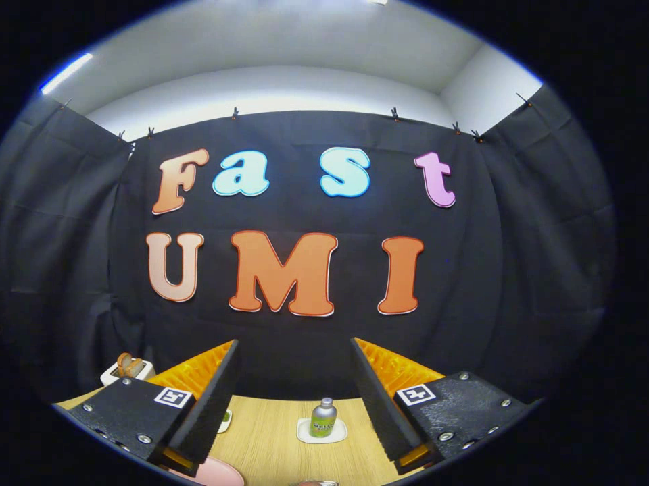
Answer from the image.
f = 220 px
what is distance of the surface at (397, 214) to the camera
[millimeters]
about 714 mm
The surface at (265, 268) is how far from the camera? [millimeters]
about 687 mm
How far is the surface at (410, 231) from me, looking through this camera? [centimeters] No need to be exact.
about 71 cm
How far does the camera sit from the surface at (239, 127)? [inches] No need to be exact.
about 31 in
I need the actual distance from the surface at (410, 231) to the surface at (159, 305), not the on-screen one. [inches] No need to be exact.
about 40 in
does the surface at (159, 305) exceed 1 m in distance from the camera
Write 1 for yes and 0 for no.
0
